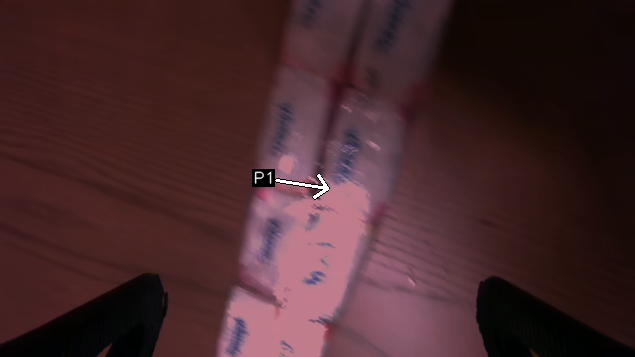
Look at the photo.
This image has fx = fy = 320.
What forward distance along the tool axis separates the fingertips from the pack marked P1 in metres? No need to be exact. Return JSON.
{"answer_m": 0.06}

